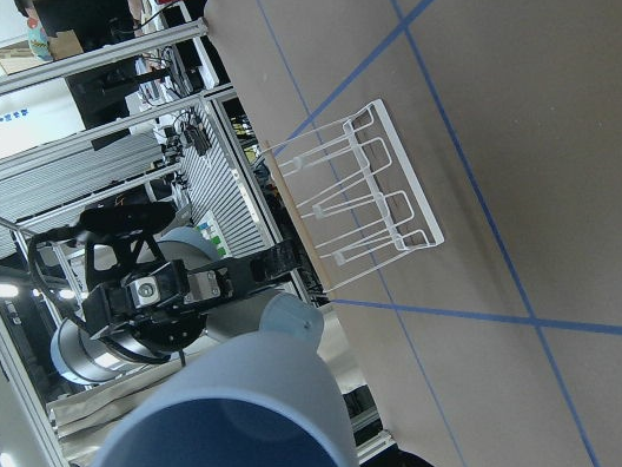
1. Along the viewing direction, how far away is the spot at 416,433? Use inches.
Around 49.0 in.
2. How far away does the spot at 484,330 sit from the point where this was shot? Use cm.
About 78.2 cm from the camera.
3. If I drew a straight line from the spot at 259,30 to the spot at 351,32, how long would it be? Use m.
~0.368 m
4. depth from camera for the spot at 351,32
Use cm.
About 77.0 cm from the camera.
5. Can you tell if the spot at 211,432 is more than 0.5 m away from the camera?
No.
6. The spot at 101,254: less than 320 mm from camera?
No.
